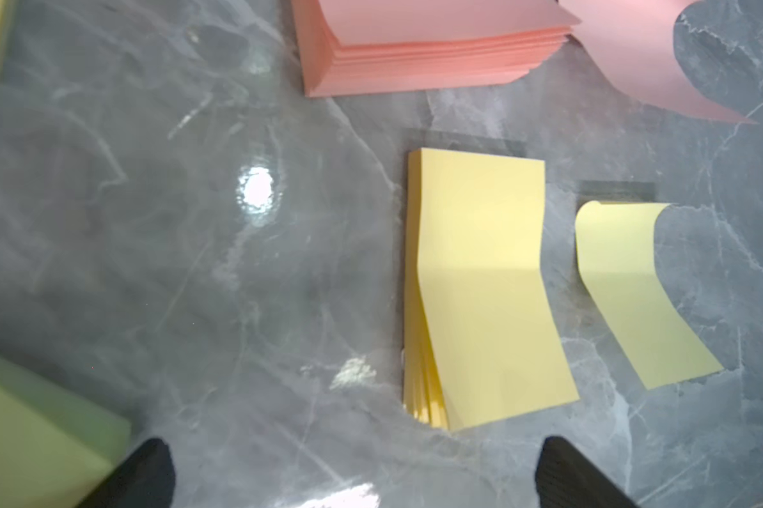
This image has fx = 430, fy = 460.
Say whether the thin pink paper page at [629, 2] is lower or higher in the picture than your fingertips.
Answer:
Higher.
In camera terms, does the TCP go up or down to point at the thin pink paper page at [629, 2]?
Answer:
up
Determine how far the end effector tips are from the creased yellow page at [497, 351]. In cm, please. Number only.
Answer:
6
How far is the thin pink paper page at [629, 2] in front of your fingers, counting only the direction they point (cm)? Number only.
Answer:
12
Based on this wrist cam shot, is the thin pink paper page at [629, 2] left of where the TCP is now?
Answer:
No.
